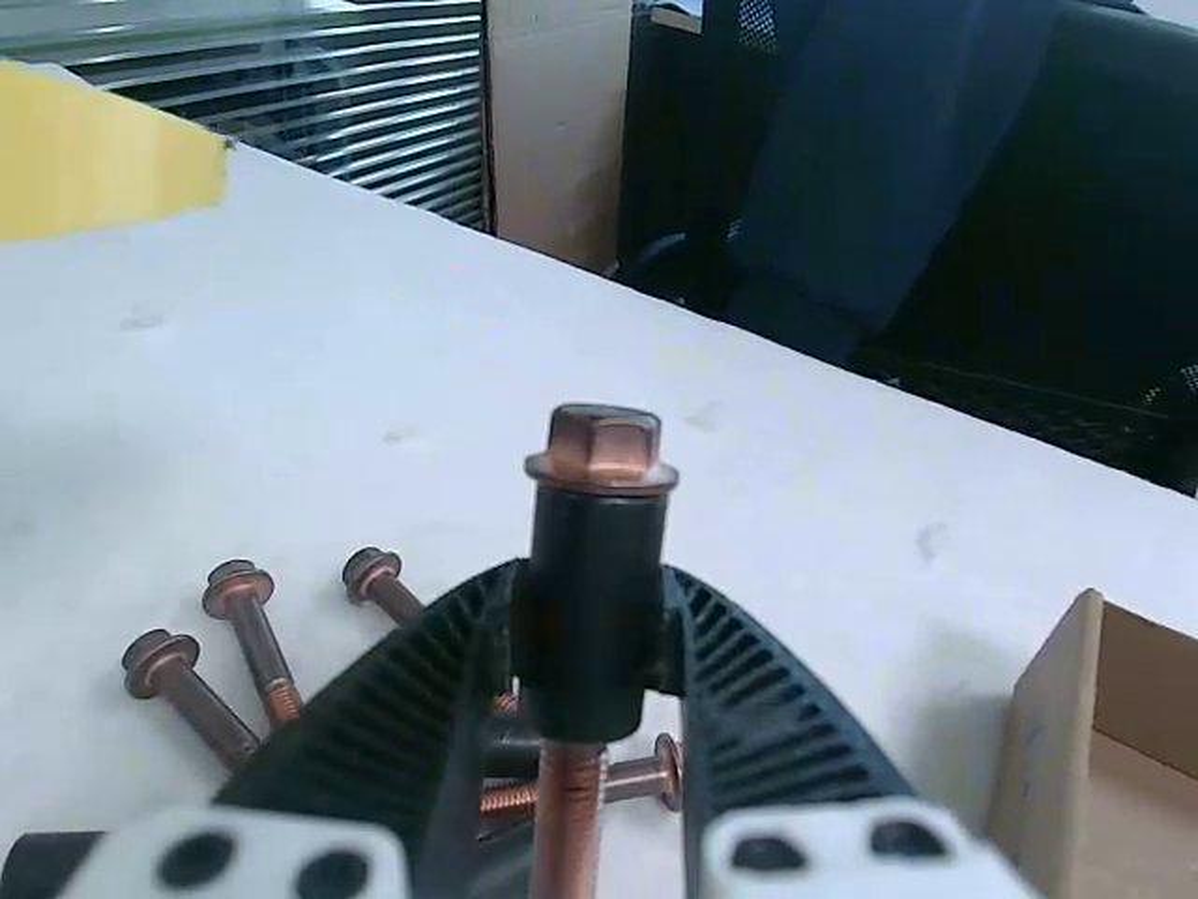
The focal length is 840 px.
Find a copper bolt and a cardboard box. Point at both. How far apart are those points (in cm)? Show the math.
Copper bolt: at (371, 570), depth ≈ 25.4 cm
Cardboard box: at (1071, 843), depth ≈ 17.9 cm
Difference across the image ≈ 17.7 cm
Depth difference = 25.4 − 17.9 = 7.5 cm
Total distance = √(difference across the image² + depth difference²) = √(17.7² + 7.5²) = 19.2 cm
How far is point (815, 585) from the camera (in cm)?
29.7
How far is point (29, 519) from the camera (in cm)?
27.3
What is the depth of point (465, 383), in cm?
37.4
